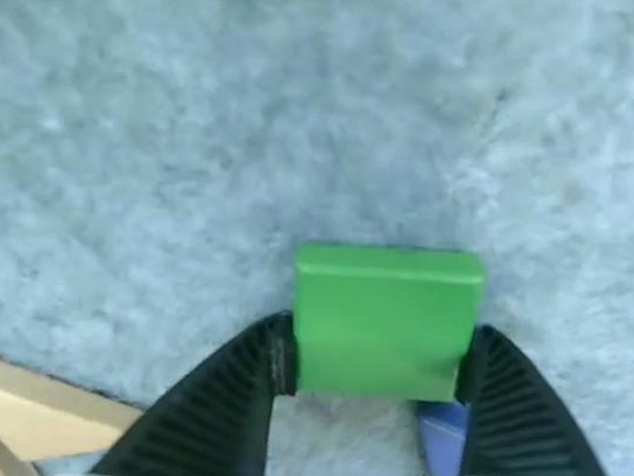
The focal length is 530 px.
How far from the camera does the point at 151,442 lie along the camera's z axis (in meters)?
0.09

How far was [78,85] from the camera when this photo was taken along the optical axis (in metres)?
0.09

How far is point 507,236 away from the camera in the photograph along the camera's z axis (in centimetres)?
9.7

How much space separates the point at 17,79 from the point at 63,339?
0.198ft

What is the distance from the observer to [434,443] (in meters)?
0.12

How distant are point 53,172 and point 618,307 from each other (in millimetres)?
111

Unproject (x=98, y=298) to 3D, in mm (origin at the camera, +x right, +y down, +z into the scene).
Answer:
(-45, 13, 116)

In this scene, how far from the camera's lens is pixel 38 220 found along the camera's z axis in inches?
4.15

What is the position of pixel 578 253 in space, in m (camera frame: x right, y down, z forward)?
(0.049, 0.003, 0.098)

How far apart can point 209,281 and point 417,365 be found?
45 millimetres

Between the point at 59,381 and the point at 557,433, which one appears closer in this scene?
the point at 557,433

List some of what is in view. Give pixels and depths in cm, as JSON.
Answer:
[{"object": "green block", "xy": [386, 319], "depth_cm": 9.7}]

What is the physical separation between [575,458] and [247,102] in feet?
0.25

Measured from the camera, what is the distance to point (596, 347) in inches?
4.41

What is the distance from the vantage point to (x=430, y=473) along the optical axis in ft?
0.43

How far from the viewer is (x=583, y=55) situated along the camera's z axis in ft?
0.25

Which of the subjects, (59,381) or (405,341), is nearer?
(405,341)
